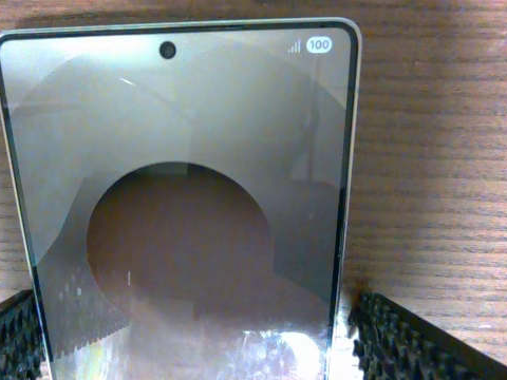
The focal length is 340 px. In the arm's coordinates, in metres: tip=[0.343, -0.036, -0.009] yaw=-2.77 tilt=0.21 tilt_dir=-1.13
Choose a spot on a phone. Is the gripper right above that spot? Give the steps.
Phone: pixel (179, 121)
Spot straight below the gripper: (207, 311)
Offset right in the image ≈ -0.006 m
Offset up in the image ≈ 0.053 m
Image right, in the arm's axes = (cos(yaw), sin(yaw)) = (cos(-2.77), sin(-2.77)) = (-0.932, -0.363)
Image up, in the arm's axes = (-sin(yaw), cos(yaw)) = (0.363, -0.932)
Move = offset right · image right + offset up · image up = -0.006 · (-0.932, -0.363) + 0.053 · (0.363, -0.932) = (0.025, -0.047) m
Target = tip + move = (0.343, -0.036) + (0.025, -0.047) = (0.368, -0.083) m
Distance to move = √(0.025² + (-0.047)²) = 0.053 m
Lined up (within 0.02 m)? 0.053 ≥ 0.02, so no
